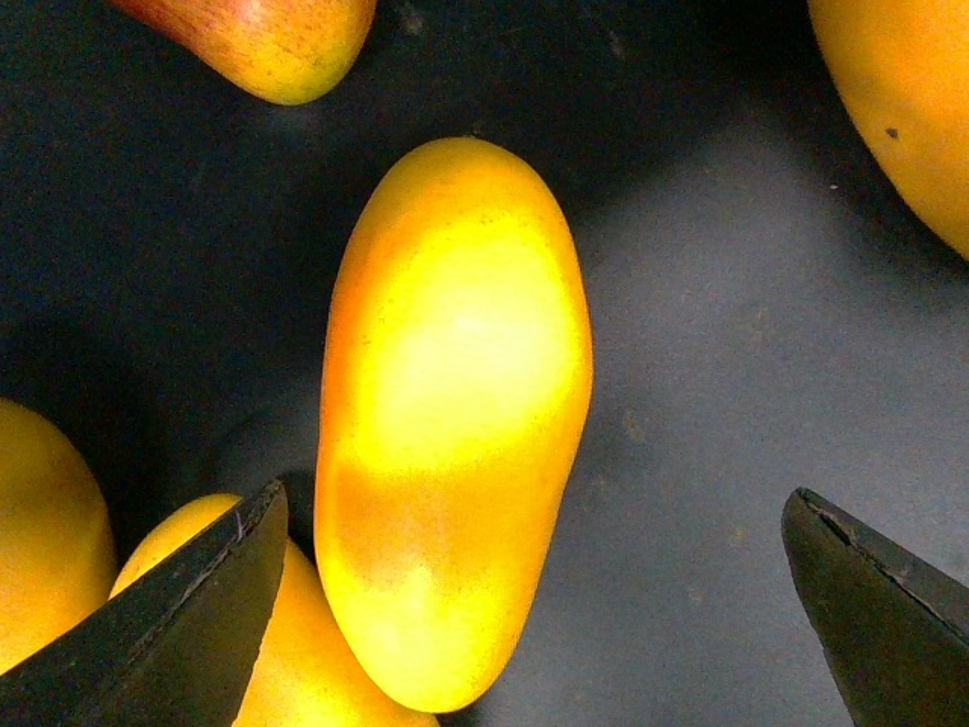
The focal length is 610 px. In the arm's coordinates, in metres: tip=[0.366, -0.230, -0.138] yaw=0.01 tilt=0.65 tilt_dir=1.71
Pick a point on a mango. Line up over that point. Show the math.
Mango: at (456, 411)
Where the gripper would land: (533, 498)
Gap right in the picture ≈ -0.014 m
Gap up in the picture ≈ 0.016 m
Picture right, in the arm's axes = (cos(yaw), sin(yaw)) = (cos(0.01), sin(0.01)) = (1.000, 0.010)
Picture up, in the arm's axes = (-sin(yaw), cos(yaw)) = (-0.010, 1.000)
Move = gap right × picture right + gap up × picture up = -0.014 × (1.000, 0.010) + 0.016 × (-0.010, 1.000) = (-0.014, 0.016) m
Target = tip + move = (0.366, -0.230) + (-0.014, 0.016) = (0.352, -0.214) m
Length of the move = √((-0.014)² + 0.016²) = 0.021 m
Lined up to begin with (within 0.02 m)? 0.021 ≥ 0.02, so no
